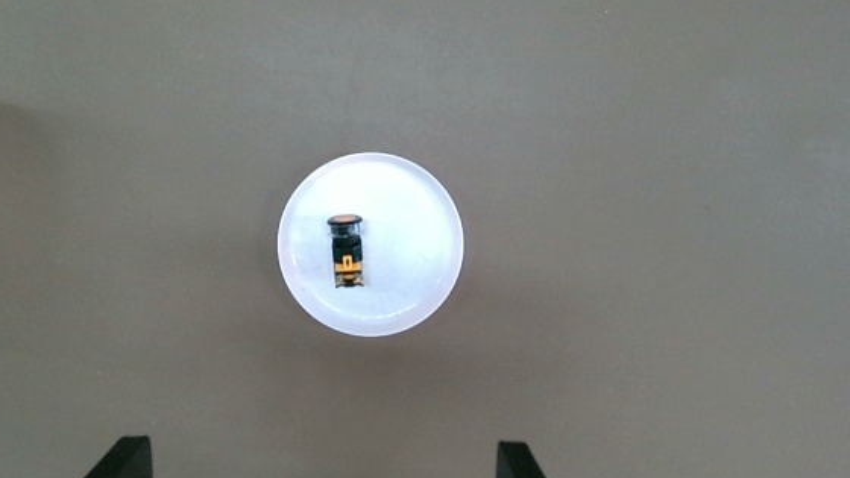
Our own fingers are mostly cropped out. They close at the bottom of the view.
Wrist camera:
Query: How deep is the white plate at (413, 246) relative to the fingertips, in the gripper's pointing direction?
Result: 0.441m or so.
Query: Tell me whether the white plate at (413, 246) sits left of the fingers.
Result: No.
